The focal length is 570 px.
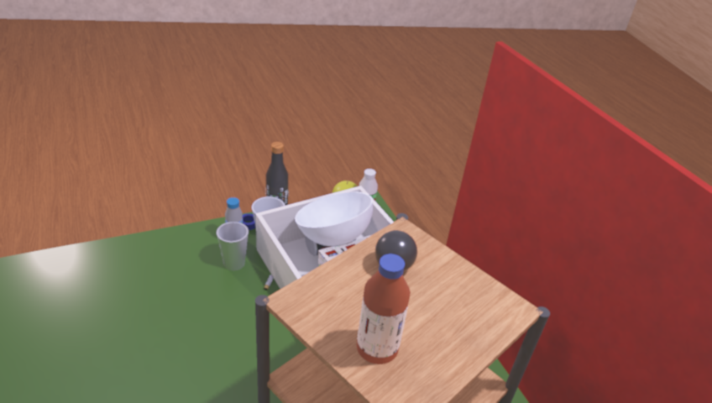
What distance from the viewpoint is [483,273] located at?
919 millimetres

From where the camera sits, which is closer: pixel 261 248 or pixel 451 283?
pixel 451 283

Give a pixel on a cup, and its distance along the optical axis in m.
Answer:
(232,248), 1.361 m

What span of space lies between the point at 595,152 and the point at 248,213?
2.939ft

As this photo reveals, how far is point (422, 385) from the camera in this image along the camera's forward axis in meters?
0.742

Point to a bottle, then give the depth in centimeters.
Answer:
[277, 175], 148.8 centimeters

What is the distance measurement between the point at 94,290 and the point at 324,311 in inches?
29.71

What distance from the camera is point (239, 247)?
1366 mm

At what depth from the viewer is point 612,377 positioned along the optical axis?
4.604 ft

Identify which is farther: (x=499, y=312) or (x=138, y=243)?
(x=138, y=243)

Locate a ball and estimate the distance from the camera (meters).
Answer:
(397, 247), 0.860 meters

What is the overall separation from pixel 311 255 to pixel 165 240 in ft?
1.247

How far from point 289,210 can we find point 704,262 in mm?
916

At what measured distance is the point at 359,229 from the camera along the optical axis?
132.6 cm

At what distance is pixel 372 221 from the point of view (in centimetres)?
151.0

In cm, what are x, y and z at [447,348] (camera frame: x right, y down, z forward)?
(12.6, 20.4, 79.3)

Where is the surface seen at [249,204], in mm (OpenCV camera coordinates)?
(-485, 13, 2612)

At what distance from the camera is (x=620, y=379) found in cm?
137.9

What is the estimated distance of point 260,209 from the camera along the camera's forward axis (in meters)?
1.516

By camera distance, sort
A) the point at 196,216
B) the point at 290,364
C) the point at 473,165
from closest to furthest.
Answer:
the point at 290,364 → the point at 473,165 → the point at 196,216
